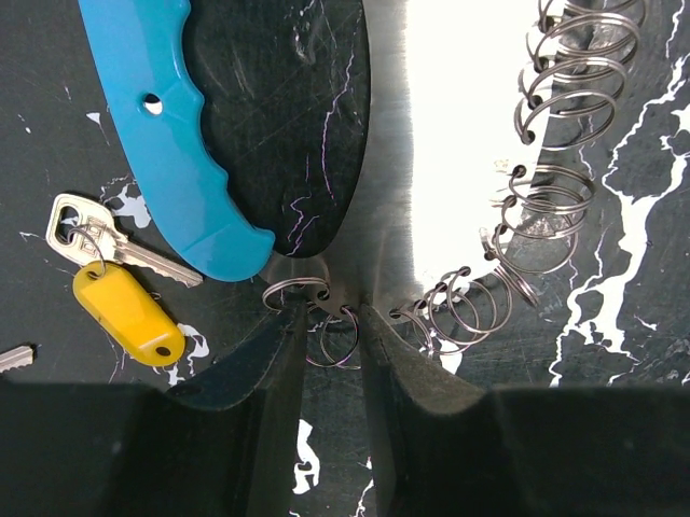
Suppose the bare silver key near (x=94, y=218) stays put and the gripper edges right from the camera's view. Does the gap between them shrink?
=> no
Hit the yellow key near (x=113, y=296) from its right side, as seen in the image: would it move toward the picture's middle?
=> no
